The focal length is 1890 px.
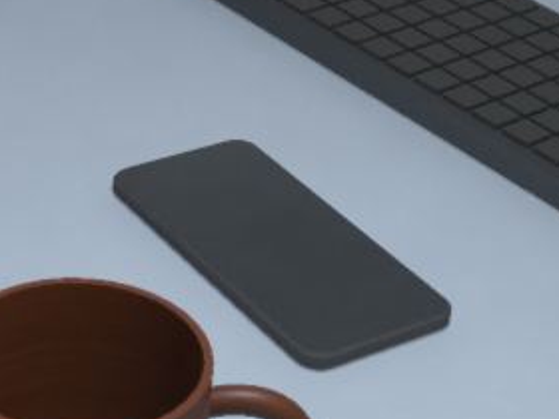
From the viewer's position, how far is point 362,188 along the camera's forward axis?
0.838 m

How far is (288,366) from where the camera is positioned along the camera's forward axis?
72.2 centimetres

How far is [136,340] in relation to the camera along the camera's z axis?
624mm

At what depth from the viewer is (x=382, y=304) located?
74.9cm

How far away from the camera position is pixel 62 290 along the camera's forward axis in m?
0.617
